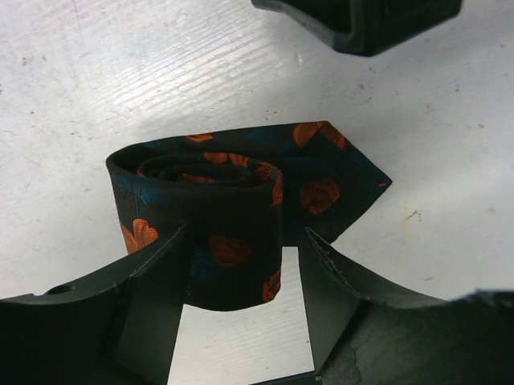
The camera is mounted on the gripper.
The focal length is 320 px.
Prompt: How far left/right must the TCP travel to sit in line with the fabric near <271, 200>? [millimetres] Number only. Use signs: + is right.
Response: 12

